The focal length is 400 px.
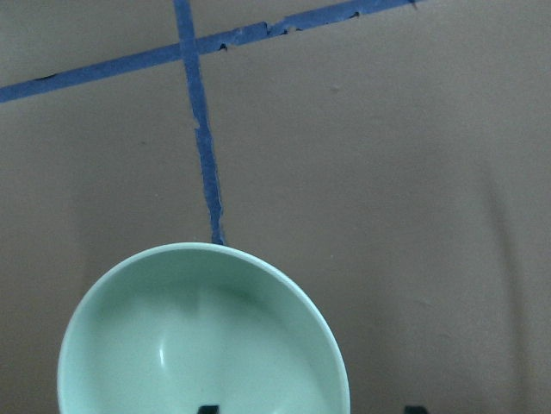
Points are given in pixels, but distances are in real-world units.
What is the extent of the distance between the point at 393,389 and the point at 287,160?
139mm

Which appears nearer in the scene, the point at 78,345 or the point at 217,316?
the point at 78,345

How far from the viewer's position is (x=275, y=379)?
0.715 ft

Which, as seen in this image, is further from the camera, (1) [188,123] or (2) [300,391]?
(1) [188,123]

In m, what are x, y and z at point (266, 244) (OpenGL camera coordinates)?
(-0.006, -0.022, -0.230)

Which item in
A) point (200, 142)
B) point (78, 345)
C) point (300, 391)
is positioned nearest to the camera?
point (78, 345)

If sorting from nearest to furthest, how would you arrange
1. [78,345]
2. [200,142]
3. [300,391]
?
[78,345] → [300,391] → [200,142]

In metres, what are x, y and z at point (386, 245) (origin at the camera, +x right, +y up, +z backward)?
(0.061, -0.022, -0.219)

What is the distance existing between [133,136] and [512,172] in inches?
8.48

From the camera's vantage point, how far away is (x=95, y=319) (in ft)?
0.641

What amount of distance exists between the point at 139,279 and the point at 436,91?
18.5 cm

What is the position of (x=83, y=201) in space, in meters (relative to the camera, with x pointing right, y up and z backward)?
(-0.121, 0.003, -0.250)

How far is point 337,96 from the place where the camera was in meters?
0.223

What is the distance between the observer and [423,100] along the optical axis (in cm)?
21.5

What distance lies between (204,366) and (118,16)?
0.709 feet

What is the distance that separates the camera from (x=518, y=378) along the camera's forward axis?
0.208 metres

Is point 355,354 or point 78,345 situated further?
point 355,354

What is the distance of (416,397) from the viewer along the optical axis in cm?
21.6

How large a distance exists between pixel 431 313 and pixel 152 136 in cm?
19.0

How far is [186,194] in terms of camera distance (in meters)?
0.238

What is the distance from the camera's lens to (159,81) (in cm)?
24.1

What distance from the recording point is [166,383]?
0.223 meters

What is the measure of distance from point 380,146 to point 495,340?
119 mm
